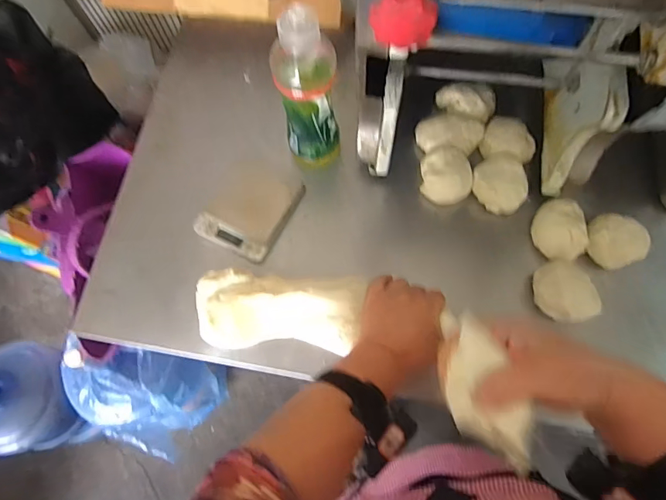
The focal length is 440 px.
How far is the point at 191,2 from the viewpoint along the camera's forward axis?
63.8cm

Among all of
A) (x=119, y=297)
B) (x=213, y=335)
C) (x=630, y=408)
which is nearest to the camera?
(x=630, y=408)

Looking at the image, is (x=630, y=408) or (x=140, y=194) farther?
(x=140, y=194)

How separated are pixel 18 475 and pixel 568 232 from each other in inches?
57.41

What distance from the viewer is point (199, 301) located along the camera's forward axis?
0.537 m

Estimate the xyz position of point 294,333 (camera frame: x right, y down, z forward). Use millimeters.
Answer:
(-45, 96, 511)

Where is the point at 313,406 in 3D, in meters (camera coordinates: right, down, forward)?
(-0.017, 0.133, 0.375)

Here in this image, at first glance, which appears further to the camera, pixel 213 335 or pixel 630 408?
pixel 213 335

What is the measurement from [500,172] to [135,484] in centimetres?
127.8

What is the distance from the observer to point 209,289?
21.11 inches

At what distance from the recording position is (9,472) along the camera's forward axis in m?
1.192

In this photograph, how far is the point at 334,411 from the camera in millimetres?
380

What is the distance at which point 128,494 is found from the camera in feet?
4.038

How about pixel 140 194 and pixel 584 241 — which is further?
pixel 140 194

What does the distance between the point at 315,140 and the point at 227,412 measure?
0.982 meters

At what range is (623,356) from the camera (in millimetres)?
623

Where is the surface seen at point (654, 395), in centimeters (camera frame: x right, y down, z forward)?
(22.1, 10.0, 30.3)

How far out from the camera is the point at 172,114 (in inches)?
25.91

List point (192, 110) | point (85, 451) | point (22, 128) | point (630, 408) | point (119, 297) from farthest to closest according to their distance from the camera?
point (85, 451)
point (22, 128)
point (192, 110)
point (119, 297)
point (630, 408)

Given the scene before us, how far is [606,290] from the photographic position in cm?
63.8

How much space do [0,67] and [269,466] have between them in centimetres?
78.2

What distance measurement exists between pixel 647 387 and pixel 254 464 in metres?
0.283

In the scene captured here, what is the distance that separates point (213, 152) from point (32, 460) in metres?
1.117
